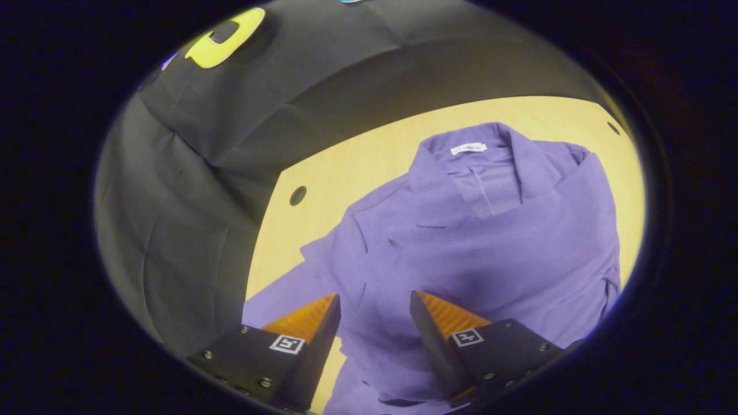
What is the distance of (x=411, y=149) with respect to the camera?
308 millimetres

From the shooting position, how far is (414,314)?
12.7cm

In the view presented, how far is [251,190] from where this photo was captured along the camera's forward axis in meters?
0.699

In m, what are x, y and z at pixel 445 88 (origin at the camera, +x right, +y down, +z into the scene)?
(0.159, -0.294, 0.281)

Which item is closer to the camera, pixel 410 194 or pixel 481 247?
pixel 481 247

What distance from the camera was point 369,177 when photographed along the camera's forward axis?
1.056ft

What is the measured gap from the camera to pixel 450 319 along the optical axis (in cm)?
8.9

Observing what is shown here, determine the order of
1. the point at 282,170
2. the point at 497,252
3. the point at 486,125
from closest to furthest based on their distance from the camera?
the point at 497,252 → the point at 486,125 → the point at 282,170

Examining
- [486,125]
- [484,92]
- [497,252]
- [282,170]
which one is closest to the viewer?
[497,252]

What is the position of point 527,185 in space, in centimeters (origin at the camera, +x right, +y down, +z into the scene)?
(18.4, -3.6, 15.6)

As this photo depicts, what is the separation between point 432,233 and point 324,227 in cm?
18.6

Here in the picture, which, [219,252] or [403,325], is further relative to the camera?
[219,252]

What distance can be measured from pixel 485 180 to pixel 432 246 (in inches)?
4.72

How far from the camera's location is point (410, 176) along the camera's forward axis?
0.782 feet

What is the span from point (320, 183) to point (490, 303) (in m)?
0.385

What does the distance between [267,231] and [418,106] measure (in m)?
0.488

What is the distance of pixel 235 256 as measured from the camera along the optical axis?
2.219ft

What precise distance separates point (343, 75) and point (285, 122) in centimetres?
21.2

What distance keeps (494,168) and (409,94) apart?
0.848 ft

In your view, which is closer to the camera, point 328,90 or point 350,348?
point 350,348

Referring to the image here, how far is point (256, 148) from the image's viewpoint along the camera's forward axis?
47.2cm

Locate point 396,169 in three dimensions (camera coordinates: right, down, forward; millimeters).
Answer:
(44, -81, 299)

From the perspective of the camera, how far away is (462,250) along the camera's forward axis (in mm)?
169
